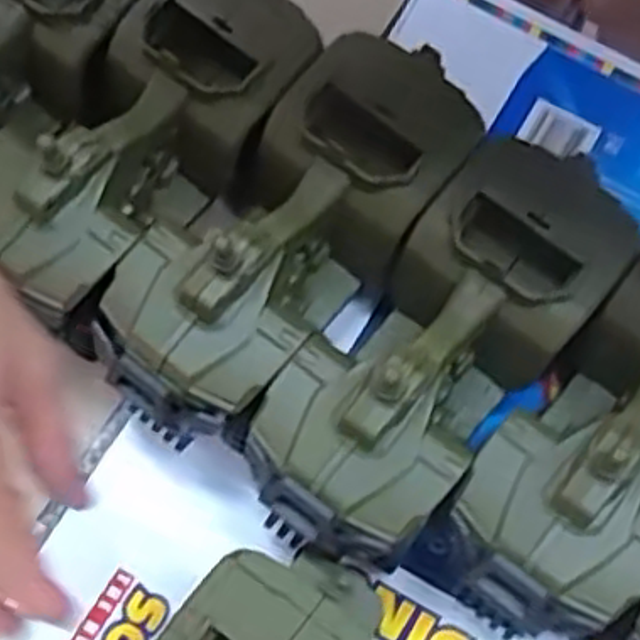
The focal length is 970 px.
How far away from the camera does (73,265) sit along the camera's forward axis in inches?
15.39

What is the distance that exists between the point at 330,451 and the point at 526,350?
10.5 cm

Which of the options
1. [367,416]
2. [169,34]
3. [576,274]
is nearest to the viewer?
[367,416]

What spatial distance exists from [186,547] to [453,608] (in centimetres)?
11.8

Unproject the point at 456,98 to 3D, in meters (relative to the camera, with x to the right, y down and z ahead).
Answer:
(0.057, -0.090, 0.411)

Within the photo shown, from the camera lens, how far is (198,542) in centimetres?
41.6

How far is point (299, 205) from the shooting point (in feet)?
1.328

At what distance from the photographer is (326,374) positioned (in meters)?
0.373

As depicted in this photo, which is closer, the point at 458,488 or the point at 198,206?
the point at 458,488

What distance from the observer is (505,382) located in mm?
413

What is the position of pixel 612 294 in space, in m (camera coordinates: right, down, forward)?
(0.116, -0.009, 0.388)

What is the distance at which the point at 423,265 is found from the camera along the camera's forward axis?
1.308 feet

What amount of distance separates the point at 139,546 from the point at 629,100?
31.4 cm

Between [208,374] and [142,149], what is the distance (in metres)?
0.109

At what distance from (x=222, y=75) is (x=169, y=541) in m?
0.212

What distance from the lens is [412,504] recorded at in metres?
0.357

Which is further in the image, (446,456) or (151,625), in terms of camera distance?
(151,625)

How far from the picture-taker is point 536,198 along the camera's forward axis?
398 millimetres

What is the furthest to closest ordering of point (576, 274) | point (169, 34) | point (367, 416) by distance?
point (169, 34) → point (576, 274) → point (367, 416)

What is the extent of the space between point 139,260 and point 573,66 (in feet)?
0.786

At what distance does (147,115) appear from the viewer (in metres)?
0.422

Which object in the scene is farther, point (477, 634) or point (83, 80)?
point (83, 80)

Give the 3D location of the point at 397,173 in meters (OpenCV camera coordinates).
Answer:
(0.032, -0.059, 0.404)
